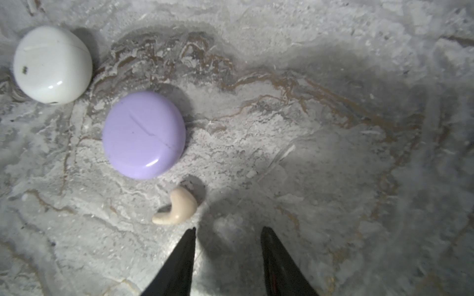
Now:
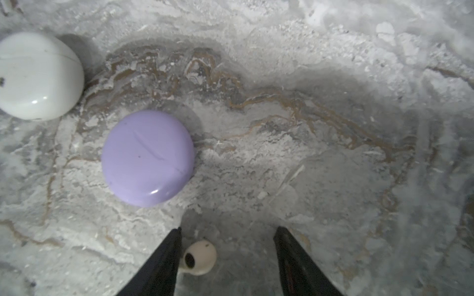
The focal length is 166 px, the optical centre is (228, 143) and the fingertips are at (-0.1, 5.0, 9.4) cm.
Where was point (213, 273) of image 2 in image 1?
[202, 245]
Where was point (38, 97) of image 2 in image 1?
[53, 82]
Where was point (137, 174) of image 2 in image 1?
[132, 148]
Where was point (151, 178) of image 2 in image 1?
[144, 152]
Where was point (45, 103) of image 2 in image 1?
[59, 88]
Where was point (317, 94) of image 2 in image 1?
[311, 72]
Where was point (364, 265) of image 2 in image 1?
[356, 248]
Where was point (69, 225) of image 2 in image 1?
[81, 196]
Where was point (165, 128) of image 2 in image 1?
[157, 107]
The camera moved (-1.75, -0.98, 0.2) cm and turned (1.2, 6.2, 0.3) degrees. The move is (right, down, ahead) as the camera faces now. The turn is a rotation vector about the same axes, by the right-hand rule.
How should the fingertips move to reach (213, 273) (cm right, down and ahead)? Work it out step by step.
Match in image 1: (202, 245)
Lens distortion: small
Corrected for the turn = (202, 245) rotated by (-1.2, -6.2, -0.3) degrees = (183, 253)
Disparity in x = 183 − 213 = -30 px
Pixels from centre = 183 − 228 = -45 px
Depth = (focal length × move right − pixels from centre × move ahead) ÷ disparity = (166 × (-1.75) − (-45) × 0.2) ÷ (-30) = (-290.5 − (-9)) ÷ (-30) = -281.5 ÷ (-30) = 9.4 cm
Right of the camera ≈ -0.8 cm
Down from the camera ≈ 6.9 cm
From the fingertips = (right, down, depth) − fingertips = (-0.8, 6.9, 9.4) − (-0.1, 5.0, 9.4) = (-0.7, 1.9, 0.0) cm
Between the fingers? maybe
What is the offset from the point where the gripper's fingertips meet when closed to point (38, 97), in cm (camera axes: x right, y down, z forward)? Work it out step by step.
Match in image 1: (53, 82)
Lens distortion: small
Corrected for the turn = (53, 82) rotated by (-1.2, -6.2, -0.3) degrees = (11, 79)
Disparity in x = 11 − 38 = -27 px
Pixels from centre = 11 − 228 = -217 px
Depth = (focal length × move right − pixels from centre × move ahead) ÷ disparity = (166 × (-1.75) − (-217) × 0.2) ÷ (-27) = (-290.5 − (-43.4)) ÷ (-27) = -247.1 ÷ (-27) = 9.2 cm
Right of the camera = (x − centre x) × depth ÷ focal length = (38 − 228) × 9.2 ÷ 166 = -10.5 cm
Down from the camera = (y − centre y) × depth ÷ focal length = (97 − 143) × 9.2 ÷ 166 = -2.5 cm
From the fingertips = (right, down, depth) − fingertips = (-10.5, -2.5, 9.2) − (-0.1, 5.0, 9.4) = (-10.4, -7.5, -0.2) cm
Between the fingers? no
